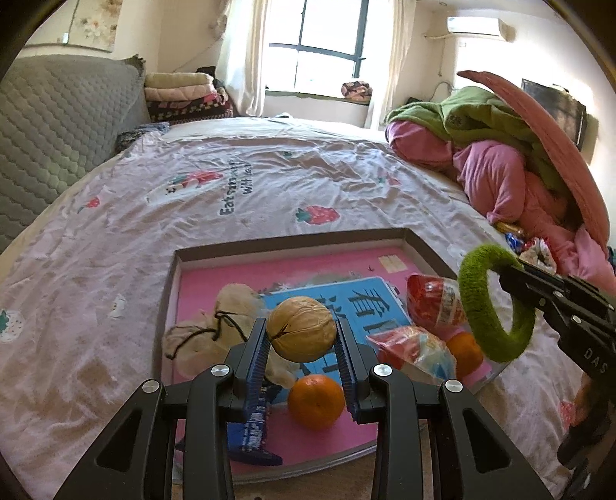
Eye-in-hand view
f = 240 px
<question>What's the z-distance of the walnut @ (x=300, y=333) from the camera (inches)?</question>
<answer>3.9 inches</answer>
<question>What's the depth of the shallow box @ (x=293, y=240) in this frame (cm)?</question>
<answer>27.5 centimetres</answer>
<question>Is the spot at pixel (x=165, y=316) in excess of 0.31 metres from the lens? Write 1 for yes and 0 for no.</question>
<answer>0</answer>
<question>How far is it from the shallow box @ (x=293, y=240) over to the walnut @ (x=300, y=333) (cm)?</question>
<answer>18.6 centimetres</answer>
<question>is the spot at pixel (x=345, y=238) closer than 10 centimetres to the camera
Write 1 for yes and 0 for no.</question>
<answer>0</answer>
